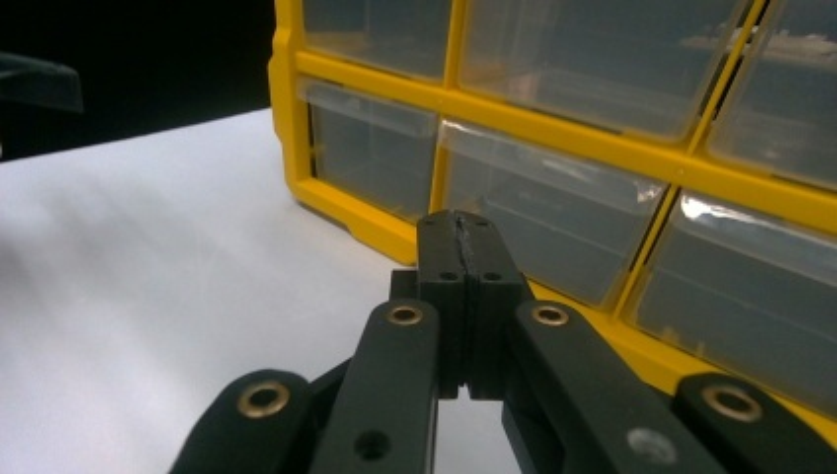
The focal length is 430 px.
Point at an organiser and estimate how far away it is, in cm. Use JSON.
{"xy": [571, 208], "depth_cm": 22.0}
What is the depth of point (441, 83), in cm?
23.3
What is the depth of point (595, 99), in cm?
19.0
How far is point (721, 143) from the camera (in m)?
0.17
